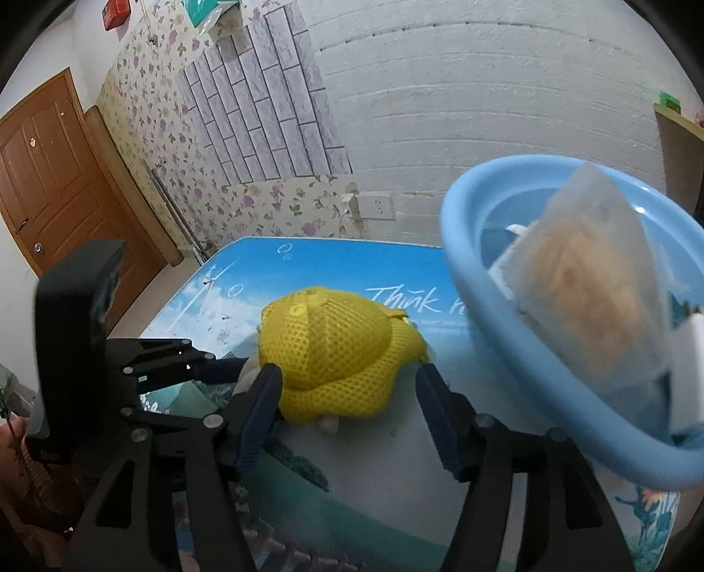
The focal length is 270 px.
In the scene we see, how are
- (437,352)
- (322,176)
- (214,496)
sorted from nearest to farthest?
(214,496)
(437,352)
(322,176)

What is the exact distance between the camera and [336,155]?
0.738m

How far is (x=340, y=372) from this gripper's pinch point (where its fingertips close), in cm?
0.5

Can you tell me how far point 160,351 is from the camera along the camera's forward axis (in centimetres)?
15.6

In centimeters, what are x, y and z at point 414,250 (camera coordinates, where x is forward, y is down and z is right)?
(26.3, -4.7, 6.6)

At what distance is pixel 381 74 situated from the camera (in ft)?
1.622

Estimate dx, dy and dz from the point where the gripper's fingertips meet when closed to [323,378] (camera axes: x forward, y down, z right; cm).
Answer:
(-0.1, 0.3, -1.4)

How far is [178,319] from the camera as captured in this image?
0.944ft

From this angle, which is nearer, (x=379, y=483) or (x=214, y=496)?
(x=214, y=496)

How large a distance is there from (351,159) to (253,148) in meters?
0.389

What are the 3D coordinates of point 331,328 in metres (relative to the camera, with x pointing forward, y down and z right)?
(0.137, 0.016, -0.009)

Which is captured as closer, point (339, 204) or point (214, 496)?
point (214, 496)

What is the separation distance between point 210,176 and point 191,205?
346mm

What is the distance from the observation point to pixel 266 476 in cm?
13.9

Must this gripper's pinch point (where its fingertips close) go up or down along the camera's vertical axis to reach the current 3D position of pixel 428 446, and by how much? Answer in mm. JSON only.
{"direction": "down", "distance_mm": 49}

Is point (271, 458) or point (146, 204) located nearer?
point (271, 458)

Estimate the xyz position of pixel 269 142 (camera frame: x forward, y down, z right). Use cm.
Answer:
(78.5, -52.8, -27.0)

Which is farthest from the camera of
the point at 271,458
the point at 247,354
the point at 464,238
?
the point at 247,354

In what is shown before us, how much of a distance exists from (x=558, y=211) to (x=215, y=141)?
3.787ft

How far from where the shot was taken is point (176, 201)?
1.299 m

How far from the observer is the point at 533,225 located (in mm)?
92

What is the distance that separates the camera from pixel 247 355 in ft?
0.716

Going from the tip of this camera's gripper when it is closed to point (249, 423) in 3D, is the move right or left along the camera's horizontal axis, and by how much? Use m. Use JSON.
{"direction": "left", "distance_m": 0.033}

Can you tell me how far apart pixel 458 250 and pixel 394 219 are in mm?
773

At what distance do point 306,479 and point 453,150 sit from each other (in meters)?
0.719

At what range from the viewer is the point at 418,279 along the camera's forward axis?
233mm

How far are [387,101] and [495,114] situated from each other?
0.270 meters
